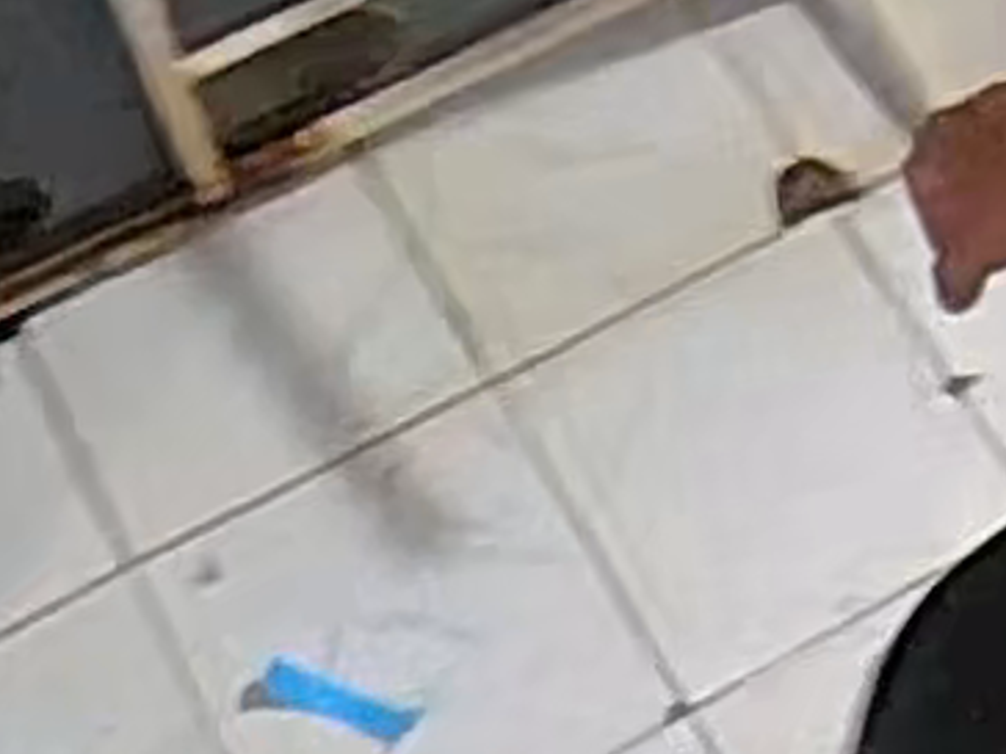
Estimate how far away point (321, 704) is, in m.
1.543
